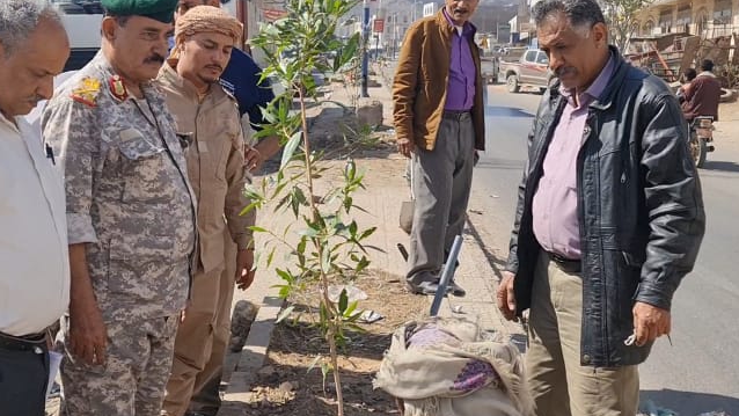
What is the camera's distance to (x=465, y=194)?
5.93 meters

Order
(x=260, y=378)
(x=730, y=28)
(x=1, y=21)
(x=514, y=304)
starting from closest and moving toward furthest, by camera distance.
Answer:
(x=1, y=21), (x=514, y=304), (x=260, y=378), (x=730, y=28)

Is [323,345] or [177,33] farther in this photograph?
[323,345]

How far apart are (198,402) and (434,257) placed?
2197 mm

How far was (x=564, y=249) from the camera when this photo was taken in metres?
2.94

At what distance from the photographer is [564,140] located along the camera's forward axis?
299 centimetres

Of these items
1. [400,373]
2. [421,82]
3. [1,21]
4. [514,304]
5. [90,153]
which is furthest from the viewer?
[421,82]

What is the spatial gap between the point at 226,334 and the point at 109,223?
4.21 feet

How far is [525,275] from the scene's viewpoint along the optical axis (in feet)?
10.6

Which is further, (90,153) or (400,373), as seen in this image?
(90,153)

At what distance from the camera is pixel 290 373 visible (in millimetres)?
4514

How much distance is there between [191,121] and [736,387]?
3400 mm

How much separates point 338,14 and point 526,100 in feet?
86.4

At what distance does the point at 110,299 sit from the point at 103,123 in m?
0.58

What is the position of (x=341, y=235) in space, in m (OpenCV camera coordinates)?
(-0.10, 0.09, 2.85)

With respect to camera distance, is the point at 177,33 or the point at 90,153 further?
the point at 177,33

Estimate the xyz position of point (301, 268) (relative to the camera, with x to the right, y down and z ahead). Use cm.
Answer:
(-23, 21, 289)

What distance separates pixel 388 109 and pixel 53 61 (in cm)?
2132

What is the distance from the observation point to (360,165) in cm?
1232

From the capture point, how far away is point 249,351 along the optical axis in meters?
4.73

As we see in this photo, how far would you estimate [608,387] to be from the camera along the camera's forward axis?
278cm

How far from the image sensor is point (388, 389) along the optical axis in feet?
5.90

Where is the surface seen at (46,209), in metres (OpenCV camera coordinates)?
(-0.88, 0.00, 2.26)
